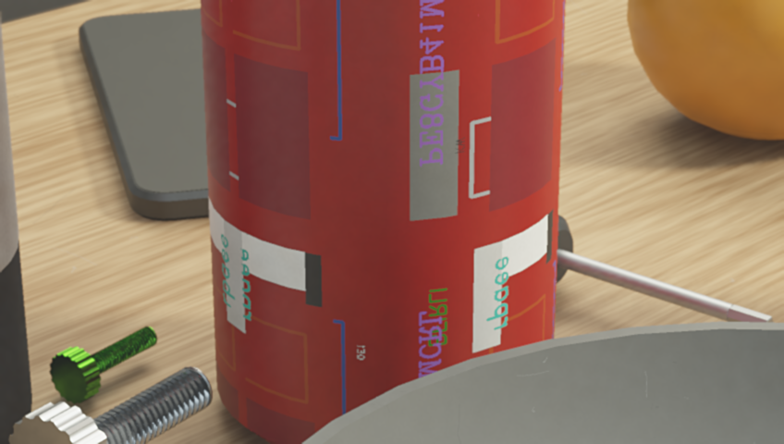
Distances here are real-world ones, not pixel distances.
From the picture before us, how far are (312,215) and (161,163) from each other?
16.8cm

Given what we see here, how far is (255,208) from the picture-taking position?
40.4 centimetres

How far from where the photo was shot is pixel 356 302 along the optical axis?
402 millimetres

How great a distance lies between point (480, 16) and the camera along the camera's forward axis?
15.06 inches

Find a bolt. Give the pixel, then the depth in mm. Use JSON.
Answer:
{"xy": [87, 369], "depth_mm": 446}

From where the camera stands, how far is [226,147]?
40.7 centimetres

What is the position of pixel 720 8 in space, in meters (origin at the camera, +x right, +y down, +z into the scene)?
(0.089, -0.058, 0.553)

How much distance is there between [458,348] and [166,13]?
0.971 ft

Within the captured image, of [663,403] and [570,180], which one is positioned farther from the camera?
[570,180]

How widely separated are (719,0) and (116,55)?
0.638 ft

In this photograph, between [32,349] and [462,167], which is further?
[32,349]

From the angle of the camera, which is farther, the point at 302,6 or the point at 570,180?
the point at 570,180

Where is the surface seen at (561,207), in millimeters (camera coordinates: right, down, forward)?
(46, -4, 549)

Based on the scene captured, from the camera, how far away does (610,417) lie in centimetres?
37.9

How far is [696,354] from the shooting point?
0.382 metres

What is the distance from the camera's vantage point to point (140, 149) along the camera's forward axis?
0.566 meters

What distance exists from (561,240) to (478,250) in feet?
0.310

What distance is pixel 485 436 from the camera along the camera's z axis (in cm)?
36.9
